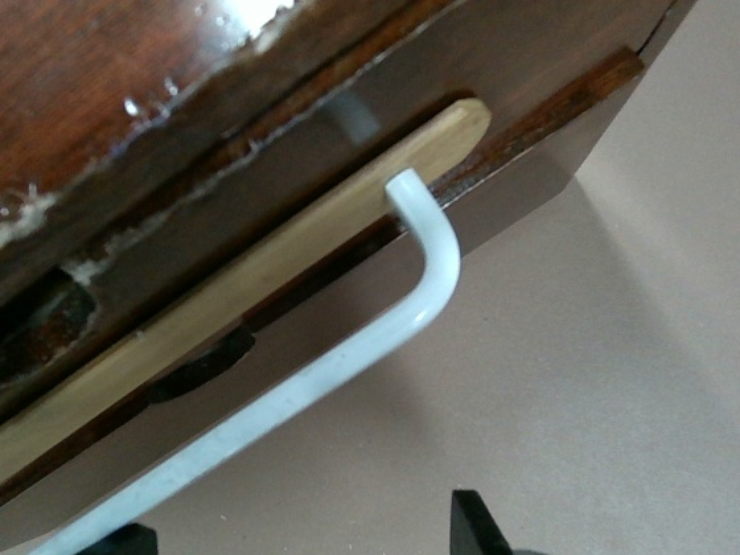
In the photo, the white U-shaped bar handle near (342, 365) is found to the right of the gripper.
